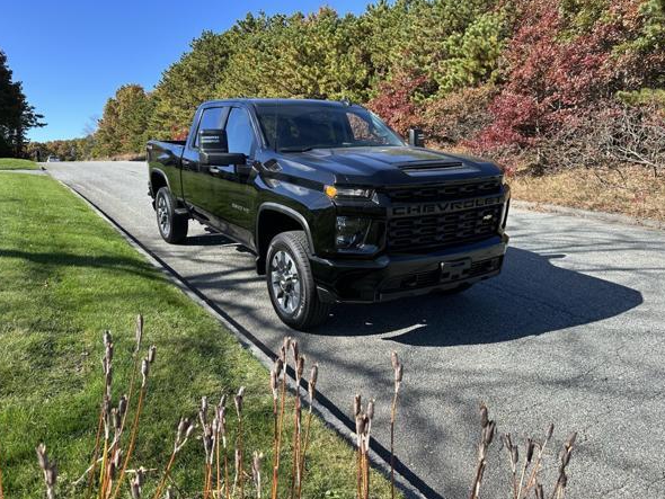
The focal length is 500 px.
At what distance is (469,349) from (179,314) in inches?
100.0

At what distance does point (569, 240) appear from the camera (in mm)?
7901

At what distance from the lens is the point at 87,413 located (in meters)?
2.92

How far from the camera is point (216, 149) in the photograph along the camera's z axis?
493 cm

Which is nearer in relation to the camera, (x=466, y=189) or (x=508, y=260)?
(x=466, y=189)

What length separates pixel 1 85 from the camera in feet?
139

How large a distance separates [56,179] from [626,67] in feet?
57.5

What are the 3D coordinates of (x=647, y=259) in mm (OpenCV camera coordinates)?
(4124, 133, 6533)

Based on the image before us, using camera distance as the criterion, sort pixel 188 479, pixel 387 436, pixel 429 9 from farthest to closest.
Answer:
pixel 429 9
pixel 387 436
pixel 188 479

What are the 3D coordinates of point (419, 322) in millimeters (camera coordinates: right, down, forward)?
(813, 681, 4657)

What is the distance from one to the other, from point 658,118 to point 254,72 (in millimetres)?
31558

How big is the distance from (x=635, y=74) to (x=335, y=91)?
1704 cm

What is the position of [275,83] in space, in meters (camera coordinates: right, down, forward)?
(-3.81, -11.09, 33.69)

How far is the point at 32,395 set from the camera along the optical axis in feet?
10.1

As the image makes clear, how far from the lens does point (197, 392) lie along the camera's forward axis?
10.5 ft

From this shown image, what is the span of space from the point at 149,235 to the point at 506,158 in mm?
10283

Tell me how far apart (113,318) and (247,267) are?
2366 mm

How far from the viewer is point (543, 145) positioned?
44.8 ft

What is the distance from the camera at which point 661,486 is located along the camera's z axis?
8.19 feet

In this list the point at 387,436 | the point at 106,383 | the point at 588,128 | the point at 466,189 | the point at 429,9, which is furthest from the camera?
the point at 429,9

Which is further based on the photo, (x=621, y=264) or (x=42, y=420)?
(x=621, y=264)

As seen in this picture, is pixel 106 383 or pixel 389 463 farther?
pixel 389 463

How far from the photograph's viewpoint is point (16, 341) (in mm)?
3709
